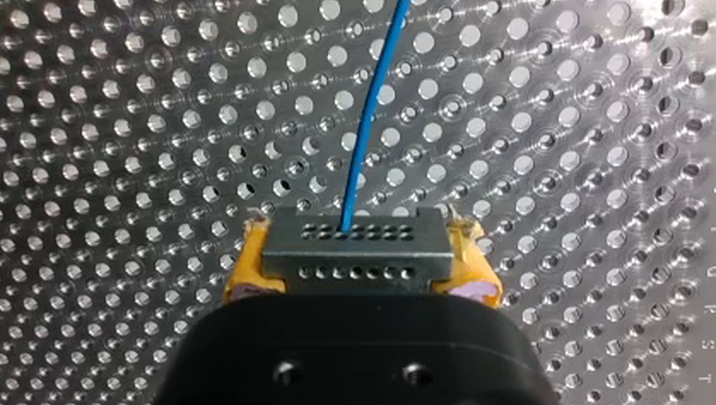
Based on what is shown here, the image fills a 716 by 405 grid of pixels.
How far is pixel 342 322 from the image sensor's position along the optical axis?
8.2cm

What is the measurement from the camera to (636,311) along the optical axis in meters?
0.254

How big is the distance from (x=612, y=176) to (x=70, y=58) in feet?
0.888

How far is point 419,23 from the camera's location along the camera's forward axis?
23.1cm

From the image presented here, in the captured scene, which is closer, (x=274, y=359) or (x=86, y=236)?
(x=274, y=359)

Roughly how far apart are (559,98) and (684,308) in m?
0.121

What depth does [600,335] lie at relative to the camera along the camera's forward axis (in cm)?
26.0

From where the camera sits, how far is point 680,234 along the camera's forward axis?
23.9 centimetres

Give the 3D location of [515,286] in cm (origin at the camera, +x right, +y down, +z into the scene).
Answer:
(8.0, 4.2, 26.0)

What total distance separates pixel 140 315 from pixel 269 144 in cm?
13.8

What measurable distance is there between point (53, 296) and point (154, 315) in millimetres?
65

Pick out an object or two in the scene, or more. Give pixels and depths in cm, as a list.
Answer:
- counter [123, 127]: 27.4 cm
- connector [354, 243]: 12.1 cm

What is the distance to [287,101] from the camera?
252 millimetres

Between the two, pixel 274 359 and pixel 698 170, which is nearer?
pixel 274 359

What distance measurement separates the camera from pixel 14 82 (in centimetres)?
27.4

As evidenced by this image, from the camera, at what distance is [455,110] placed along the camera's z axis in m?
0.240

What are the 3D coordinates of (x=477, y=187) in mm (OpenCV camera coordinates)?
(58, -7, 248)

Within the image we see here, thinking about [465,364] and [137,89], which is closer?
[465,364]
